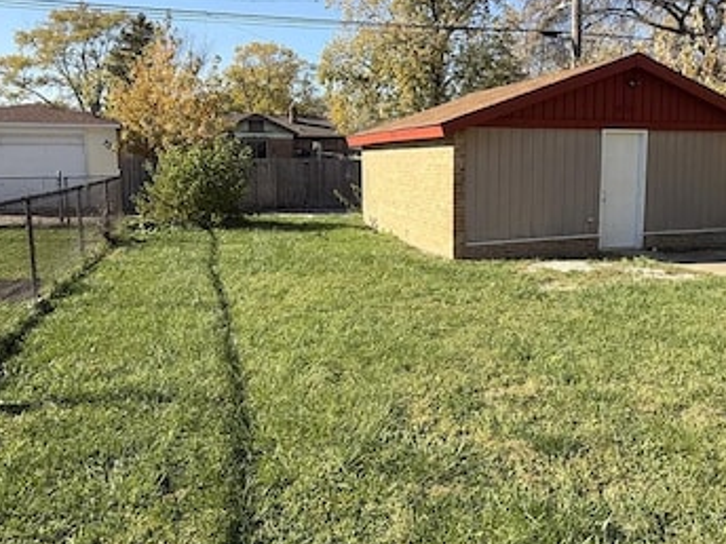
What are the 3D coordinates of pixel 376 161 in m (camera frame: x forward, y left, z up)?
(14.62, -0.32, 2.36)

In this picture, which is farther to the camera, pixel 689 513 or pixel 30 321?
pixel 30 321

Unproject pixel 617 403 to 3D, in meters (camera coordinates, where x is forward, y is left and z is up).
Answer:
(4.05, -1.52, -0.78)

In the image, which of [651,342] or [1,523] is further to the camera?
[651,342]

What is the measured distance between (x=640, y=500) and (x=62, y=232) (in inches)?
414

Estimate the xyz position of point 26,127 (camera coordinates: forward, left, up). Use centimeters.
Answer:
(1960, 906, 397)

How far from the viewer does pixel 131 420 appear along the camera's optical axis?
3.97 metres

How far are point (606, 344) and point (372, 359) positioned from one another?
184 cm

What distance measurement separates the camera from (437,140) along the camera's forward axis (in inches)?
401

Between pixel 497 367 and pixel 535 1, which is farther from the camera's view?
pixel 535 1

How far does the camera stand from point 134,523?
2922mm

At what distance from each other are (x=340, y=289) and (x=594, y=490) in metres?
4.78

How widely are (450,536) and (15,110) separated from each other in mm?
21640

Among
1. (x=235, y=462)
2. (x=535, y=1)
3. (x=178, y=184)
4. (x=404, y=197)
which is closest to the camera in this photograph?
(x=235, y=462)

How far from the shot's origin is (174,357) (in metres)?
5.13

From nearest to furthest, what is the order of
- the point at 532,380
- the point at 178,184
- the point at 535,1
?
the point at 532,380 < the point at 178,184 < the point at 535,1

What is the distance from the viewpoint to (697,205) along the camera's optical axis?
35.8 ft

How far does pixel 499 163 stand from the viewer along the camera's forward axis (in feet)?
32.1

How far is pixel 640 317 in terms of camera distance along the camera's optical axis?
20.1 ft

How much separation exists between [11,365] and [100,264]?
4.84 metres

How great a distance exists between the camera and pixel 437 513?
2.93 metres

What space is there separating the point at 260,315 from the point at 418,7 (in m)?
21.3

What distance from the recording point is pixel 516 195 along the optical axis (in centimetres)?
994
